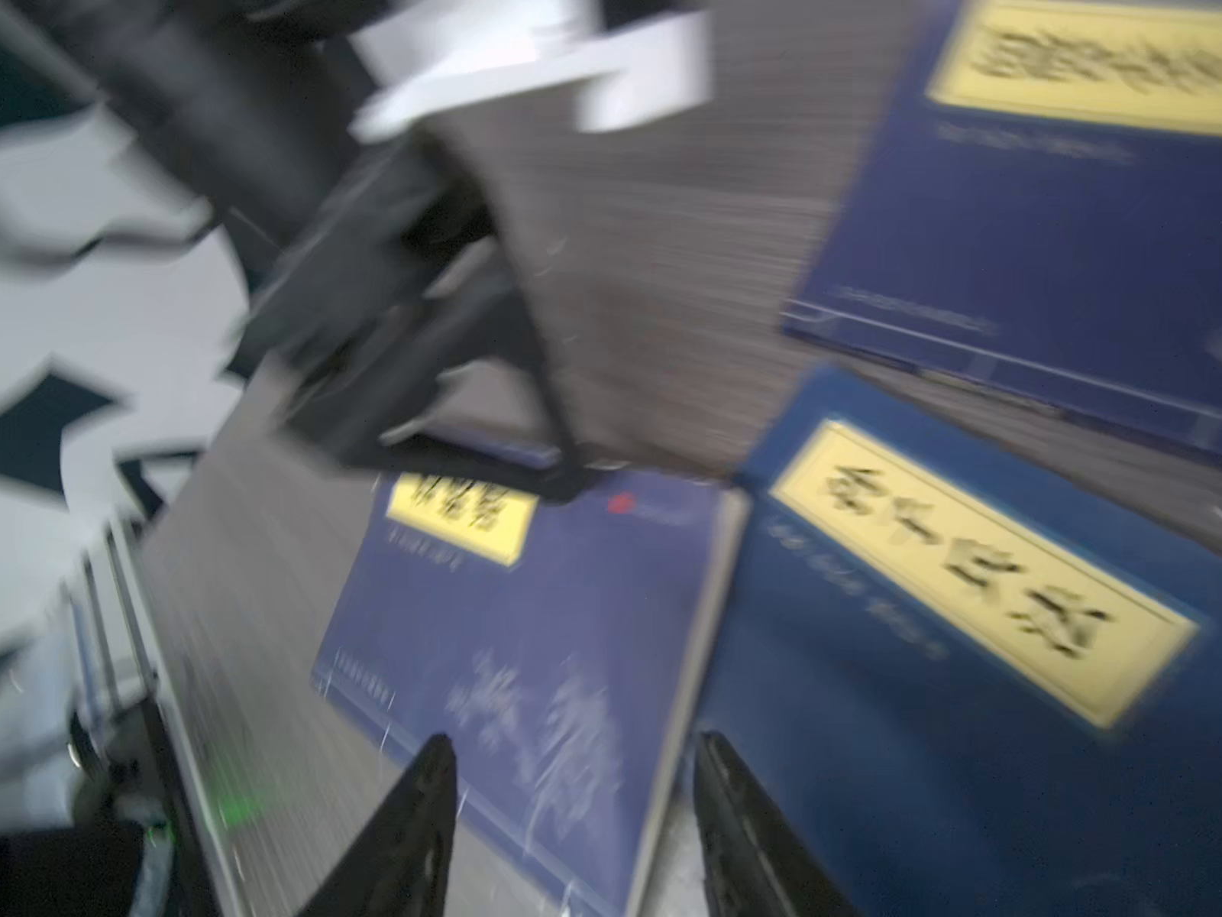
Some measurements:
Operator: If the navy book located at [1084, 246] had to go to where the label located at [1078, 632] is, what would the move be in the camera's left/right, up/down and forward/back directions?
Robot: 33 millimeters left, 101 millimeters down, 32 millimeters back.
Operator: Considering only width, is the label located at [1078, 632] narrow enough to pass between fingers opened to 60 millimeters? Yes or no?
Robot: Yes.
